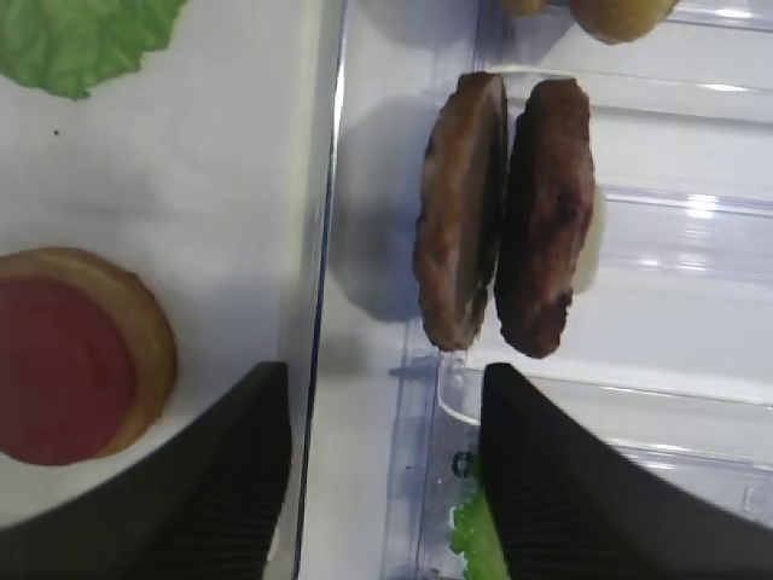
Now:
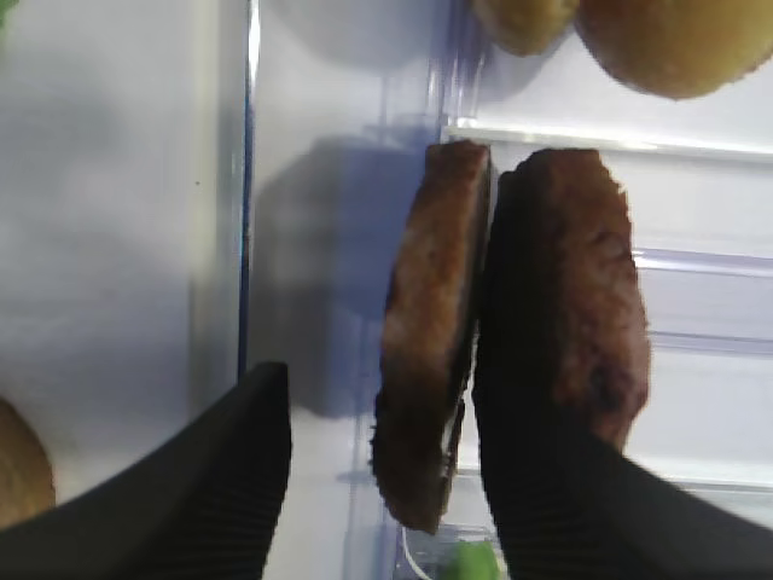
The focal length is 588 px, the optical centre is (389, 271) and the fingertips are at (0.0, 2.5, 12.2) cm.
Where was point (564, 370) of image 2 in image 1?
[539, 199]
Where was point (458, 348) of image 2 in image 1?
[472, 190]
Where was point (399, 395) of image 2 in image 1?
[432, 212]
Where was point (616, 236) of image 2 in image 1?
[577, 117]
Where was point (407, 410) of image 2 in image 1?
[437, 219]
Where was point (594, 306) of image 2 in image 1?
[558, 154]
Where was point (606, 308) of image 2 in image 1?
[566, 155]
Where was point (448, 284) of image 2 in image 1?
[463, 138]
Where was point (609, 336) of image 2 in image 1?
[566, 172]
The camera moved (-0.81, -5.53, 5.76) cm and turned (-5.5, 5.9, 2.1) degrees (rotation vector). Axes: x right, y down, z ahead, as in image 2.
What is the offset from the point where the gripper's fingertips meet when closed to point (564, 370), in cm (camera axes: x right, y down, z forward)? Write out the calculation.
Match in image 1: (539, 199)
Lens distortion: small
With the camera's turn undone = (539, 199) rotated by (5.5, -5.9, -2.1) degrees = (474, 139)
Shift in y = 139 − 370 = -231 px
Pixels from centre = 139 − 271 = -132 px
Depth = (focal length × move down − pixels from centre × move ahead) ÷ shift = (588 × (-5.53) − (-132) × 5.76) ÷ (-231) = (-3251.64 − (-760.32)) ÷ (-231) = -2491.32 ÷ (-231) = 10.8 cm
Right of the camera = (x − centre x) × depth ÷ focal length = (564 − 389) × 10.8 ÷ 588 = 3.2 cm
Down from the camera = (y − centre y) × depth ÷ focal length = (370 − 271) × 10.8 ÷ 588 = 1.8 cm
Offset = (right, down, depth) − fingertips = (3.2, 1.8, 10.8) − (0.0, 2.5, 12.2) = (3.2, -0.7, -1.4) cm
Between the fingers? maybe
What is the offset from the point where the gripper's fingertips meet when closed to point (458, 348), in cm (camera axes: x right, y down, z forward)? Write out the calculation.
Match in image 1: (472, 190)
Lens distortion: small
With the camera's turn undone = (472, 190) rotated by (5.5, -5.9, -2.1) degrees = (408, 131)
Shift in y = 131 − 348 = -217 px
Pixels from centre = 131 − 271 = -140 px
Depth = (focal length × move down − pixels from centre × move ahead) ÷ shift = (588 × (-5.53) − (-140) × 5.76) ÷ (-217) = (-3251.64 − (-806.4)) ÷ (-217) = -2445.24 ÷ (-217) = 11.3 cm
Right of the camera = (x − centre x) × depth ÷ focal length = (458 − 389) × 11.3 ÷ 588 = 1.3 cm
Down from the camera = (y − centre y) × depth ÷ focal length = (348 − 271) × 11.3 ÷ 588 = 1.5 cm
Offset = (right, down, depth) − fingertips = (1.3, 1.5, 11.3) − (0.0, 2.5, 12.2) = (1.3, -1.0, -0.9) cm
Between the fingers? maybe
